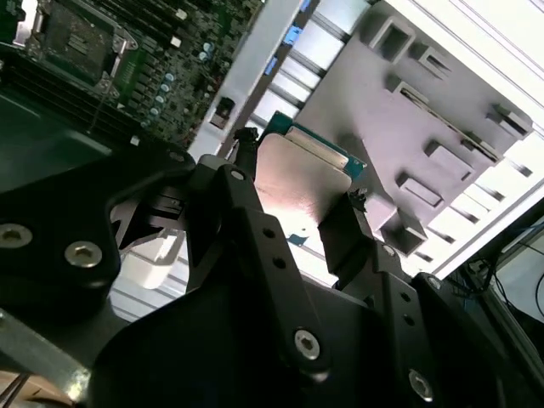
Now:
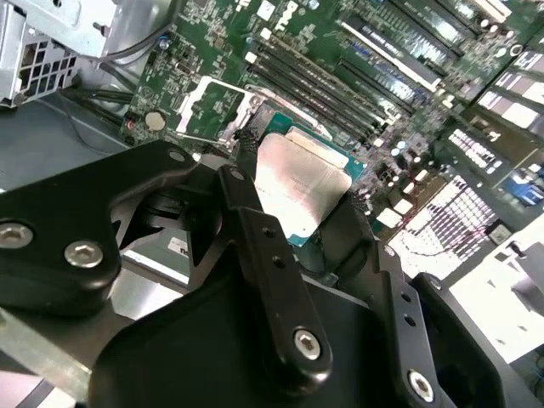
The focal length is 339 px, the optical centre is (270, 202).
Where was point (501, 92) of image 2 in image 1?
out of view
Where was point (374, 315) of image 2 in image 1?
on the gripper
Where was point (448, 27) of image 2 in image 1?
out of view
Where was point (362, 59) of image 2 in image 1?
out of view
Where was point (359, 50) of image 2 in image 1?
out of view
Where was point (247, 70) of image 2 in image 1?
out of view
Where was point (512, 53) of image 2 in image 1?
out of view
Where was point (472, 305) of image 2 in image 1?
hidden
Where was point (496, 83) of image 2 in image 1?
out of view
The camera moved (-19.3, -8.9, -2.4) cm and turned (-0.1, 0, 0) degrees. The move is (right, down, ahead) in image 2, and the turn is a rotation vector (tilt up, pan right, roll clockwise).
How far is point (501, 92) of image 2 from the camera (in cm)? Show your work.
Same point in image 1: out of view, so can't triangulate
Estimated depth ≈ 29.7 cm
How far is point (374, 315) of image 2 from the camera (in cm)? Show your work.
Same point in image 1: it moves with the camera, so can't triangulate
Estimated depth ≈ 8.8 cm
